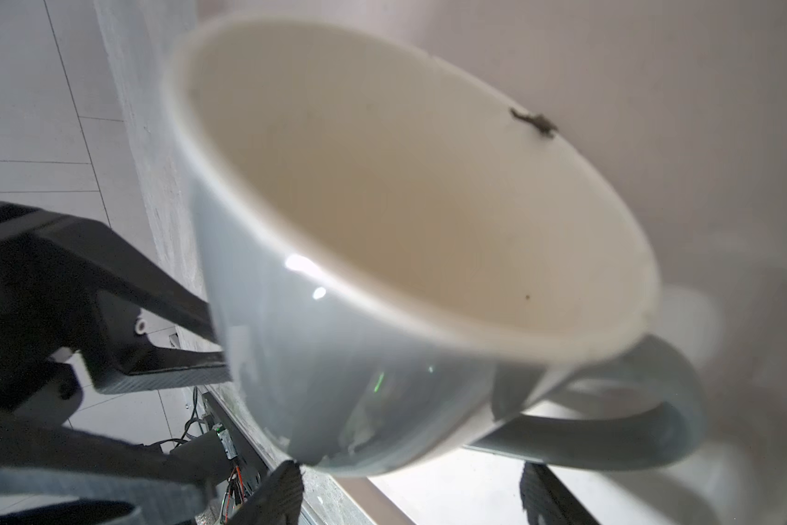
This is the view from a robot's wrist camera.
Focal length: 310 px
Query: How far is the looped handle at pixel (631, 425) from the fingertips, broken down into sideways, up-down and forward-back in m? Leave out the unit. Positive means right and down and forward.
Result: (0.06, -0.02, 0.00)
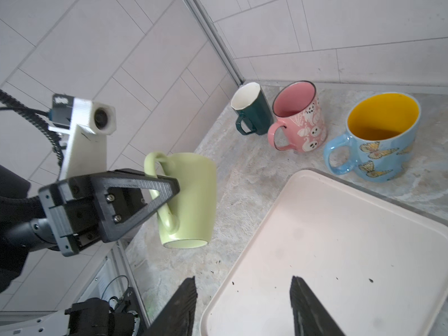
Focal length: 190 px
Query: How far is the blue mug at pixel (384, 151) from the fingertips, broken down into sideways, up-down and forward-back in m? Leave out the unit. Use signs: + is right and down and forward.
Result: (0.20, 0.00, 0.19)
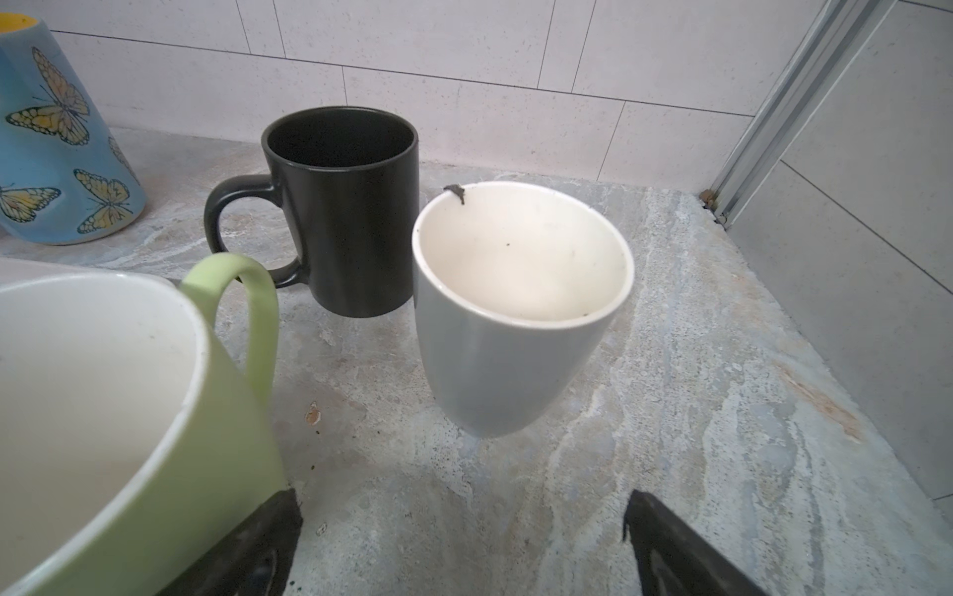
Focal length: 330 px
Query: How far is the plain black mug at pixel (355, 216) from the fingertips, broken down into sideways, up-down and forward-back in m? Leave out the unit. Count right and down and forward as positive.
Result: (-0.05, -0.05, 0.12)
